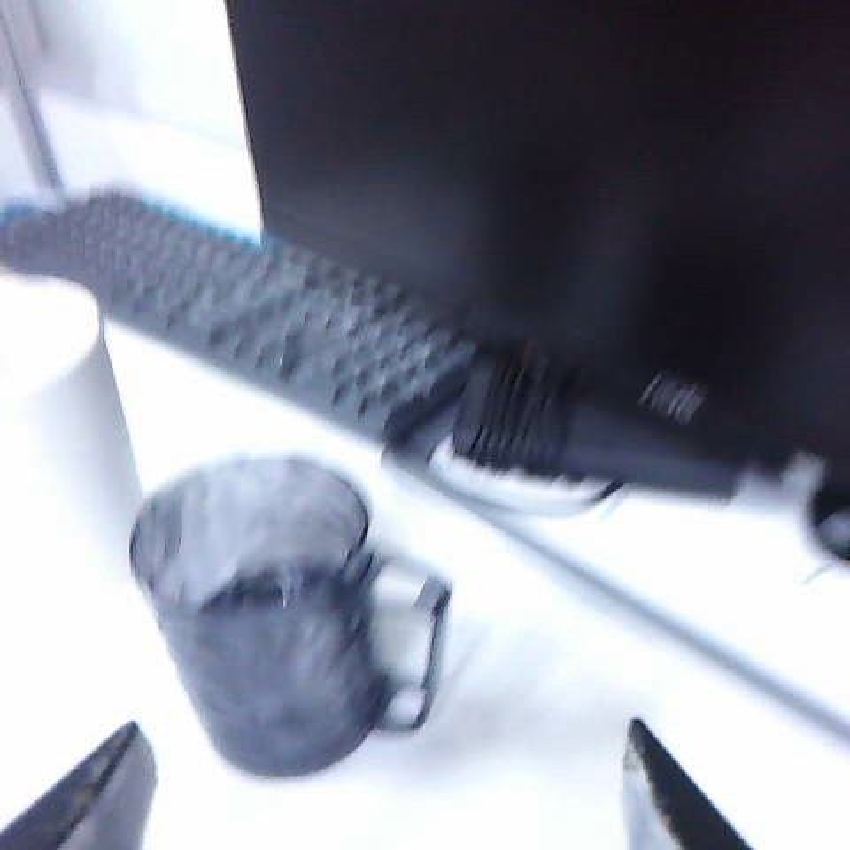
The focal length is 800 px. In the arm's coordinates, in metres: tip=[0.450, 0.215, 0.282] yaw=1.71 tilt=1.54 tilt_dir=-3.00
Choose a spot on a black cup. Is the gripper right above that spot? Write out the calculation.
Black cup: pixel (270, 610)
Spot straight below the gripper: below the picture
Offset right in the picture ≈ -0.048 m
Offset up in the picture ≈ 0.106 m
Picture right, in the arm's axes = (cos(yaw), sin(yaw)) = (cos(1.71), sin(1.71)) = (-0.139, 0.990)
Picture up, in the arm's axes = (-sin(yaw), cos(yaw)) = (-0.990, -0.139)
Move = offset right × picture right + offset up × picture up = -0.048 × (-0.139, 0.990) + 0.106 × (-0.990, -0.139) = (-0.098, -0.062) m
Goal = tip + move = (0.450, 0.215) + (-0.098, -0.062) = (0.352, 0.153) m
Length of the move = √((-0.098)² + (-0.062)²) = 0.116 m
Lined up (within 0.02 m)? 0.116 ≥ 0.02, so no
